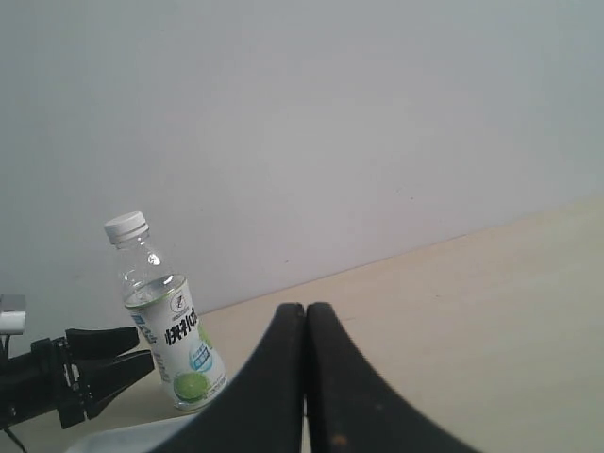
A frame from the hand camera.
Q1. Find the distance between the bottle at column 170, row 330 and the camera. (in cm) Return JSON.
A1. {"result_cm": 47.0}

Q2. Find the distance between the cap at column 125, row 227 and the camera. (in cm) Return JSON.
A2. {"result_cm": 44.4}

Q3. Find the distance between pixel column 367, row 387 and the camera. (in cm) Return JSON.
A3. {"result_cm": 7.8}

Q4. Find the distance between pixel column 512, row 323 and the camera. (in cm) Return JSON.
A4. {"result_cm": 47.3}

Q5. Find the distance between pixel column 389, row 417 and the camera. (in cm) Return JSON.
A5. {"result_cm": 6.9}

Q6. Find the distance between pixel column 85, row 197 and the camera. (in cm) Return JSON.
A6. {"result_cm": 66.6}

